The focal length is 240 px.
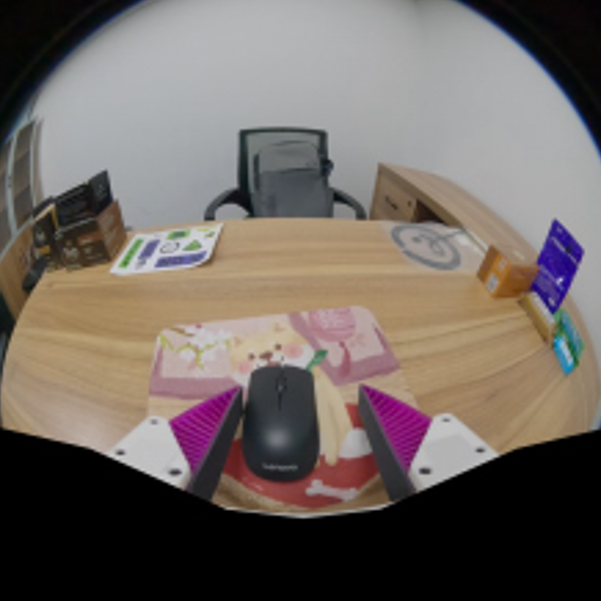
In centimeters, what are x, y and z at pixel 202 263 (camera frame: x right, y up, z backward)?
(-14.8, 5.6, -34.2)

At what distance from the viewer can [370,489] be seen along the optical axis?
0.144 meters

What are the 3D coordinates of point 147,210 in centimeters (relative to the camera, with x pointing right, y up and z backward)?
(-109.1, 63.5, -137.1)

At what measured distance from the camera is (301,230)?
0.429 metres

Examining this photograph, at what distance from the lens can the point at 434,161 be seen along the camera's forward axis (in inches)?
46.98

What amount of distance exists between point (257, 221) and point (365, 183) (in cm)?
128.5

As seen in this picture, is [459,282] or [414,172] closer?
[459,282]

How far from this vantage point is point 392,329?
0.273m

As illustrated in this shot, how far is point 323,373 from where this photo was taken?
22.5 centimetres

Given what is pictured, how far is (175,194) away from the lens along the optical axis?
1342 millimetres

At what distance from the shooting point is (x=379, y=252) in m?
0.392

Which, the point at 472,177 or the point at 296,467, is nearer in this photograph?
the point at 296,467

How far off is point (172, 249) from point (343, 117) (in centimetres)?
135.0

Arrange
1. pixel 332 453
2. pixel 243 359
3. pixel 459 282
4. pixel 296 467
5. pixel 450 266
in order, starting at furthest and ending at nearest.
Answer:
pixel 450 266 → pixel 459 282 → pixel 243 359 → pixel 332 453 → pixel 296 467

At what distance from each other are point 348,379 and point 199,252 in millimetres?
293

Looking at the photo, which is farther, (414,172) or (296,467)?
(414,172)

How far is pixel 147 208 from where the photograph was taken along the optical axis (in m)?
1.357

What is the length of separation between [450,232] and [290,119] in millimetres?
1175

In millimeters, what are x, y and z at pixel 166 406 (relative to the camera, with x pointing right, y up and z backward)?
(-125, -99, -183)

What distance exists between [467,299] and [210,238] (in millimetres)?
445

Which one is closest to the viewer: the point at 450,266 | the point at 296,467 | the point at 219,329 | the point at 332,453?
the point at 296,467

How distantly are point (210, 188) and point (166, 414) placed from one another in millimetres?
1520

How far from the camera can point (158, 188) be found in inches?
50.64
